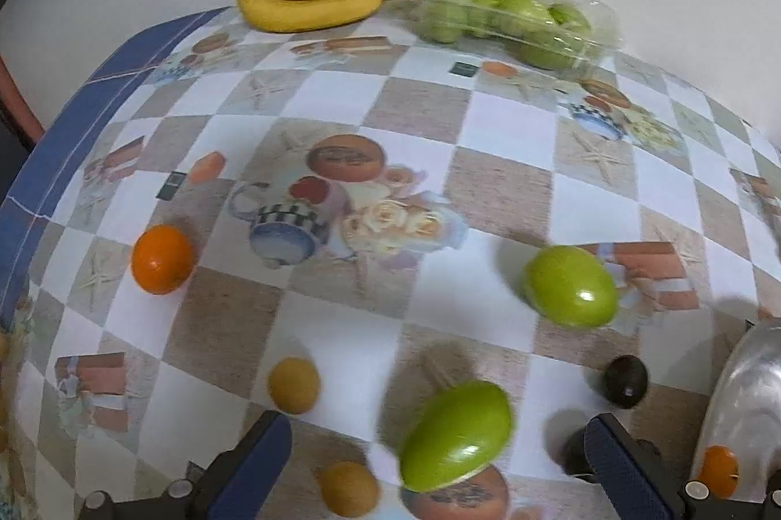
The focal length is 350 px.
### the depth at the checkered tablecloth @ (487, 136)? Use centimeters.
21.6 centimeters.

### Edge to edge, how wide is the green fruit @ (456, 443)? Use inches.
1.9 inches.

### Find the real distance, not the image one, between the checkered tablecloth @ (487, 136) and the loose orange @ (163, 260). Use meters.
0.213 meters.

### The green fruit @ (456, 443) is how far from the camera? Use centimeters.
12.8 centimeters.

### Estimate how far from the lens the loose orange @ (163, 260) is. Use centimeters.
14.6 centimeters.

